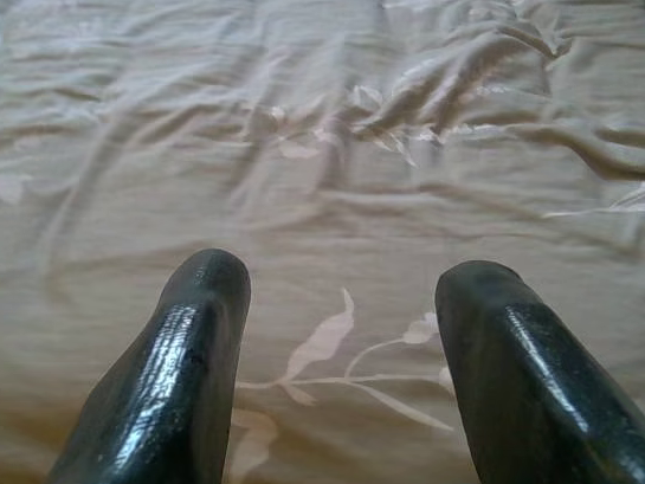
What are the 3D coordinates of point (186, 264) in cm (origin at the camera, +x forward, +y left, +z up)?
(9.9, 2.8, -0.5)

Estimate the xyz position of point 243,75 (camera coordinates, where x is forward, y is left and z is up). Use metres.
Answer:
(0.459, 0.075, 0.158)

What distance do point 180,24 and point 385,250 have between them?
35.7 centimetres

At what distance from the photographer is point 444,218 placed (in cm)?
35.4

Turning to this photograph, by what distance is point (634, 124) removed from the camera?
1.317ft

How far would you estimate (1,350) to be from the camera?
0.996 feet

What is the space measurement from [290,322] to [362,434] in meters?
0.081

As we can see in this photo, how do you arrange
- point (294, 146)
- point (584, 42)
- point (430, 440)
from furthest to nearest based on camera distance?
1. point (584, 42)
2. point (294, 146)
3. point (430, 440)

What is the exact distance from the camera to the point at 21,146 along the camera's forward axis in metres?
0.411

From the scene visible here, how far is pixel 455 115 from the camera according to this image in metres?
0.419

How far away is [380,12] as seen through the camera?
522 millimetres

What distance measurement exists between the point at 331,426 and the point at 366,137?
0.768 ft

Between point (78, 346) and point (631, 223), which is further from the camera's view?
point (631, 223)

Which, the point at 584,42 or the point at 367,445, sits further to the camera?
the point at 584,42

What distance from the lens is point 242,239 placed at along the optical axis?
1.140 ft

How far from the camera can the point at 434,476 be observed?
273mm

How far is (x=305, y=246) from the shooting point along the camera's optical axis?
342 mm

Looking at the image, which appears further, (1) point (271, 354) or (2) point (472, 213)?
(2) point (472, 213)

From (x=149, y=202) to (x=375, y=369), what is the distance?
21.3 centimetres

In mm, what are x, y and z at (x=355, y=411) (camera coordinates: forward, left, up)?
(281, -20, -100)

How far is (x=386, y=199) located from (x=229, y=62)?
0.746 ft

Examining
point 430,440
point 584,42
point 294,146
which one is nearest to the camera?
point 430,440

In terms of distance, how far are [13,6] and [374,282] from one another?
540mm
